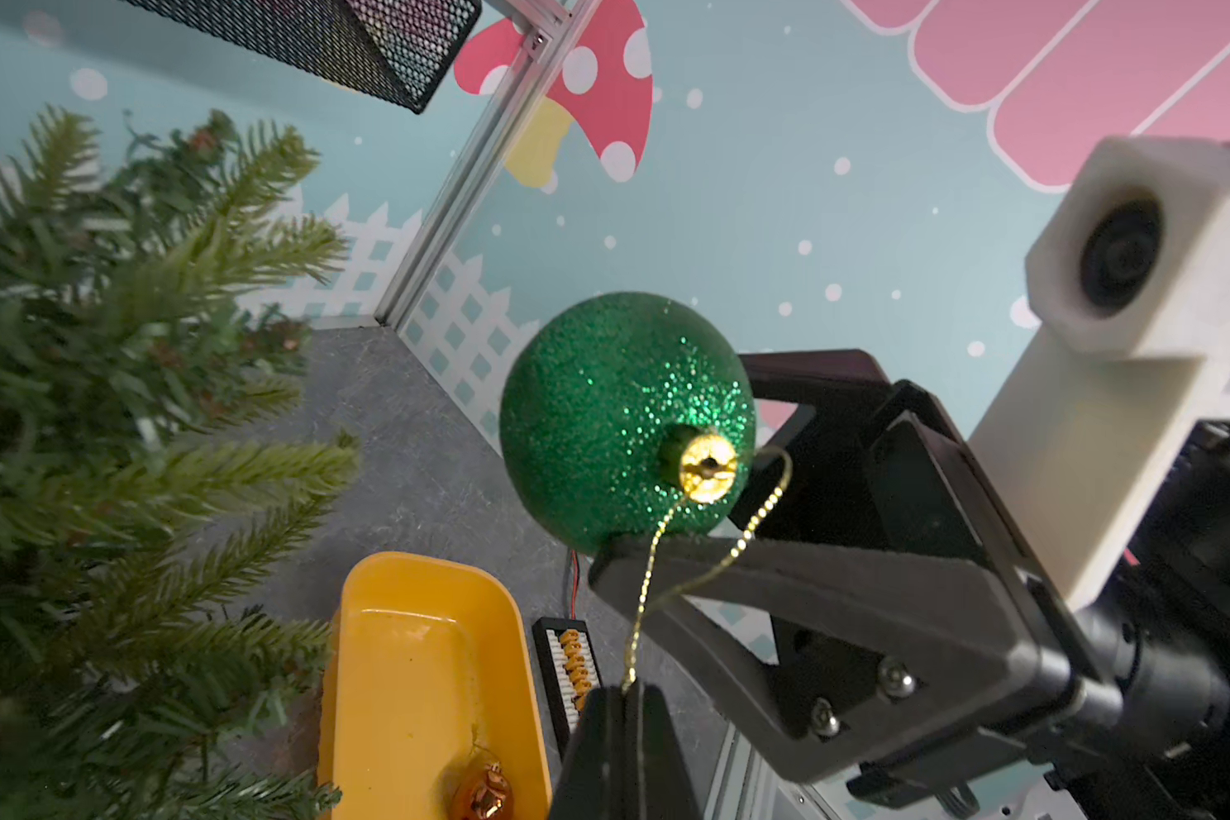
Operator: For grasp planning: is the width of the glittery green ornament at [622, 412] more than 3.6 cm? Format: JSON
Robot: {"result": true}
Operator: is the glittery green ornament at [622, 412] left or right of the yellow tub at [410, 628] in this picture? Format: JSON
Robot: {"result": "right"}
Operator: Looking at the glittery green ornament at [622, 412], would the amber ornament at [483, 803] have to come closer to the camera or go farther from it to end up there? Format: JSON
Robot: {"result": "closer"}
